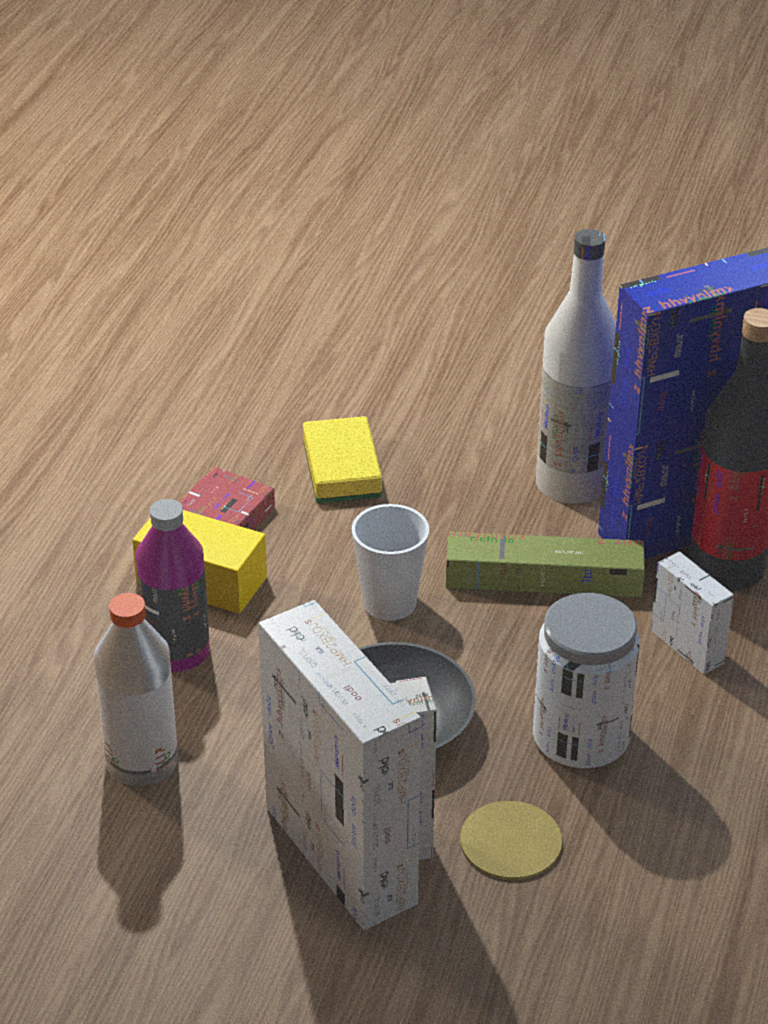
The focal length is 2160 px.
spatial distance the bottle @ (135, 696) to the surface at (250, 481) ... 1.4 ft.
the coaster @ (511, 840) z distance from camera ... 6.2 ft.
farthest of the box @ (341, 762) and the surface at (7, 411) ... The surface at (7, 411).
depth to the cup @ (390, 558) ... 6.7 ft.
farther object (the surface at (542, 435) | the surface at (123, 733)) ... The surface at (542, 435).
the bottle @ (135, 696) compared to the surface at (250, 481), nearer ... The bottle @ (135, 696).
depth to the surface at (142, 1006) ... 5.7 ft.
